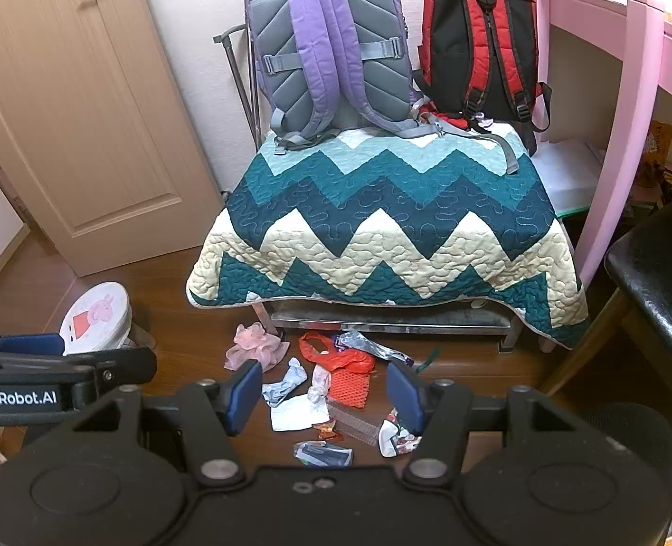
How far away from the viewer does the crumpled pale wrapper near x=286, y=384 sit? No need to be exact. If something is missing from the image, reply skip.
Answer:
Around 0.77 m.
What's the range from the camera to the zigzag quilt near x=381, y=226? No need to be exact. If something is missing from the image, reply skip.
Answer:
Around 0.55 m.
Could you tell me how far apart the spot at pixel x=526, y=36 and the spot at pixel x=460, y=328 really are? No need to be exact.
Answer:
Around 0.68 m.
